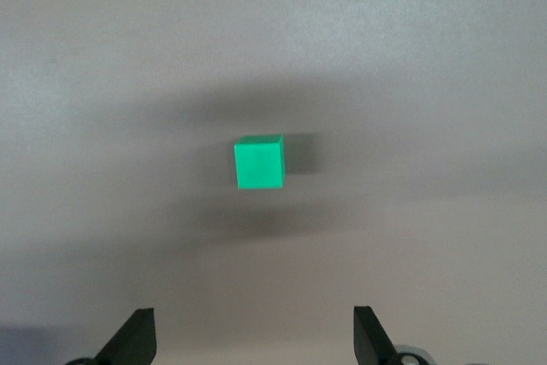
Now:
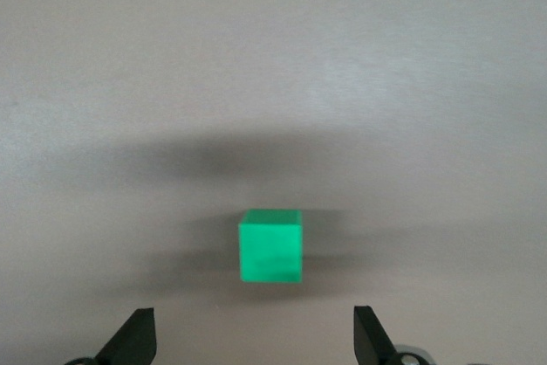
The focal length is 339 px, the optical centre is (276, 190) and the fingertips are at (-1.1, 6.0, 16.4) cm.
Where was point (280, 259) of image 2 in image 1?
[266, 169]
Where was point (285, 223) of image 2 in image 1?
[270, 142]
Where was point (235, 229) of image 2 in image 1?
[232, 149]
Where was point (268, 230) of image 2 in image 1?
[256, 148]
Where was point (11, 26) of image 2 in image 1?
out of view
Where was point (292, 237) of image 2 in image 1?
[275, 152]
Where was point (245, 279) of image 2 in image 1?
[241, 187]
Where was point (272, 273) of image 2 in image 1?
[261, 181]
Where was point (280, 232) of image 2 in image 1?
[265, 149]
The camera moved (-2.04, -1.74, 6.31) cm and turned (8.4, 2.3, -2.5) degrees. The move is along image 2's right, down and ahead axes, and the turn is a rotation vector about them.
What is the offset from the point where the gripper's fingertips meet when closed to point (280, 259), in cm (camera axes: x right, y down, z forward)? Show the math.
Match in image 1: (266, 169)
Lens distortion: small
Corrected for the turn = (266, 169) rotated by (-8.4, -2.3, 2.5) degrees = (252, 218)
Shift in y = 218 - 259 = -41 px
Pixels from centre = 218 - 190 = 28 px
Depth = (focal length * move down - pixels from centre * move ahead) / shift = (339 * (-1.74) - 28 * 6.31) / (-41) = (-589.86 - 176.68) / (-41) = -766.54 / (-41) = 18.7 cm
Right of the camera = (x - centre x) * depth / focal length = (280 - 276) * 18.7 / 339 = 0.2 cm
Down from the camera = (y - centre y) * depth / focal length = (259 - 190) * 18.7 / 339 = 3.8 cm
Offset = (right, down, depth) - fingertips = (0.2, 3.8, 18.7) - (-1.1, 6.0, 16.4) = (1.3, -2.2, 2.3) cm
If I closed now, would that point be between the fingertips? no
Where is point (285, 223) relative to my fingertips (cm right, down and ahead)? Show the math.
Match in image 1: (270, 142)
Lens distortion: small
Corrected for the turn = (270, 142) rotated by (-8.4, -2.3, 2.5) degrees = (257, 191)
Shift in y = 191 - 223 = -32 px
Pixels from centre = 191 - 190 = 1 px
Depth = (focal length * move down - pixels from centre * move ahead) / shift = (339 * (-1.74) - 1 * 6.31) / (-32) = (-589.86 - 6.31) / (-32) = -596.17 / (-32) = 18.6 cm
Right of the camera = (x - centre x) * depth / focal length = (285 - 276) * 18.6 / 339 = 0.5 cm
Down from the camera = (y - centre y) * depth / focal length = (223 - 190) * 18.6 / 339 = 1.8 cm
Offset = (right, down, depth) - fingertips = (0.5, 1.8, 18.6) - (-1.1, 6.0, 16.4) = (1.6, -4.2, 2.2) cm
If I closed now, would that point be between the fingertips? no
